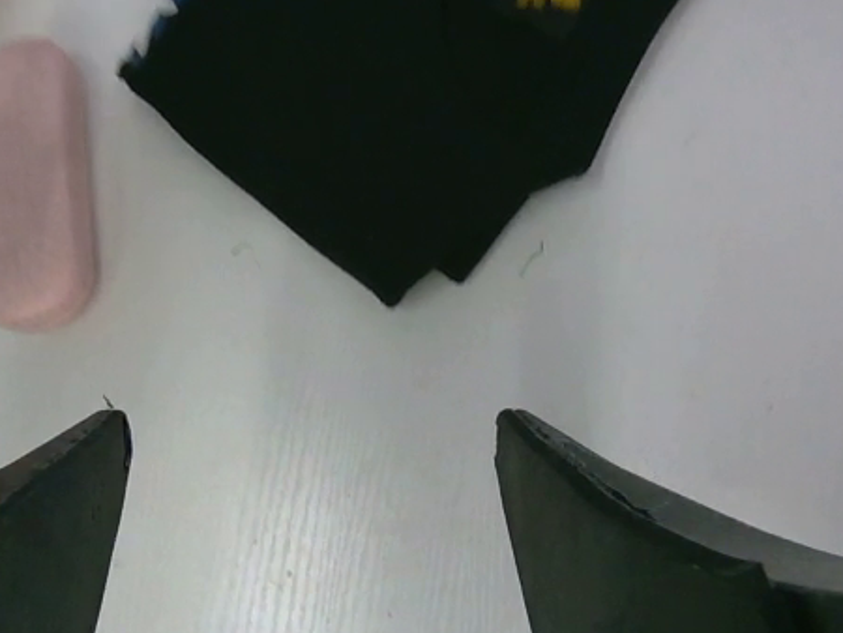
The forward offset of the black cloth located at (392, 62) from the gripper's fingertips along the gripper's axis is 220 millimeters.
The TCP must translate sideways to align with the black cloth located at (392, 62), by 35 millimeters to the right.
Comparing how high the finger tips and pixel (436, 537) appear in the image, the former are higher.
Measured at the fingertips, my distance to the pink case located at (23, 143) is 280 millimeters.
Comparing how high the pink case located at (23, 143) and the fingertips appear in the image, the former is higher.
